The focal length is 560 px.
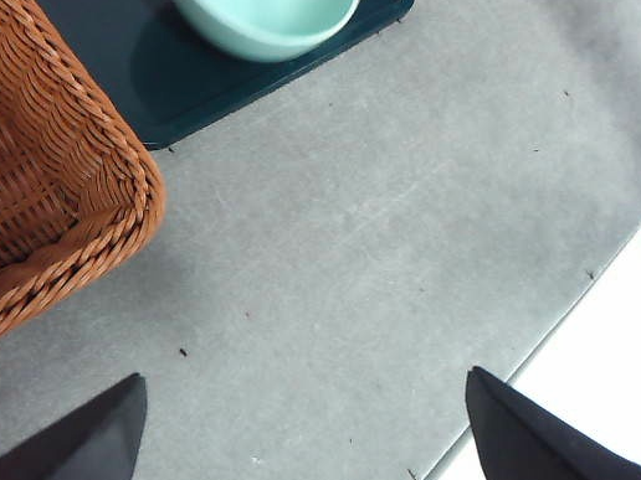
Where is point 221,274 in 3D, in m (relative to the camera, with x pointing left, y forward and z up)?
(0.059, 0.333, -0.021)

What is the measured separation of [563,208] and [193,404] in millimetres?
325

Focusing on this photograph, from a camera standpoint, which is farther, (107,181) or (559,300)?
(559,300)

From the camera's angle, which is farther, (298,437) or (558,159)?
(558,159)

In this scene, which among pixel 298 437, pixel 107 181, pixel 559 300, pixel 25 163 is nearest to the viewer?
pixel 107 181

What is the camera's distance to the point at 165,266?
0.321 meters

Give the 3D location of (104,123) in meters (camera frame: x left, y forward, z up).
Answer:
(0.102, 0.267, 0.055)

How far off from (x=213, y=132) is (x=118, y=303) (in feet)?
0.401

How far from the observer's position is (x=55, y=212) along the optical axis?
0.298 meters

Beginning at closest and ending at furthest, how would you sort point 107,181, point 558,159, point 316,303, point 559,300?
point 107,181 → point 316,303 → point 559,300 → point 558,159

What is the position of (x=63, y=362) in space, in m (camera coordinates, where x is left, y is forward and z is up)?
(0.132, 0.288, -0.063)

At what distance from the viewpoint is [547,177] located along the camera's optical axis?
460 mm

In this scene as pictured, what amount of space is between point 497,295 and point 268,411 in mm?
188

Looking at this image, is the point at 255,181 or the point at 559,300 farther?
the point at 559,300

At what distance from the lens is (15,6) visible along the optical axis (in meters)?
0.266

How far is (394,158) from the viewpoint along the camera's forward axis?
40.6 centimetres

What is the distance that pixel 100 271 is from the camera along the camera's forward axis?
24.9cm

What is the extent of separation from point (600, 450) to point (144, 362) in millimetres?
258

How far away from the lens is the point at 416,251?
392mm

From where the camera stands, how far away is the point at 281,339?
0.336 m

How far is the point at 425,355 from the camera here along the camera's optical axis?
1.218ft

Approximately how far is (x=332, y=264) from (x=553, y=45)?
1.012ft

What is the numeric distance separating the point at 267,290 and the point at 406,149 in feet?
0.503
